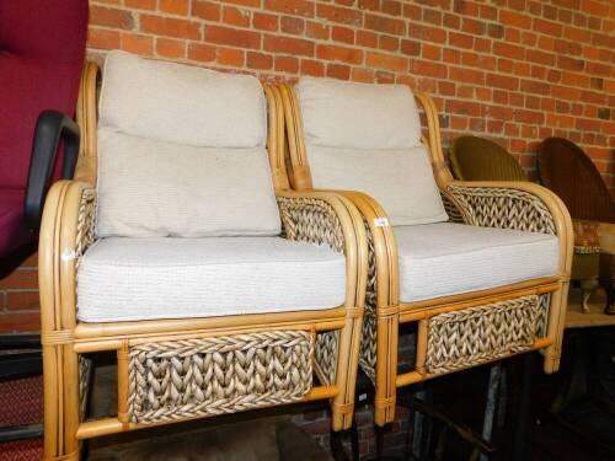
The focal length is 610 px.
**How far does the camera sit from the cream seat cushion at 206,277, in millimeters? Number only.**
1191

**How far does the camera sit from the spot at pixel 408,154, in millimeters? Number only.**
1962

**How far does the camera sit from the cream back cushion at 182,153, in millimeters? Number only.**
1593

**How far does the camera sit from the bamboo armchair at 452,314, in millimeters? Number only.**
1448

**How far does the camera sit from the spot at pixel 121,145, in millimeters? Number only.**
1546

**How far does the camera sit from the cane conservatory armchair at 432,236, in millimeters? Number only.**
1572

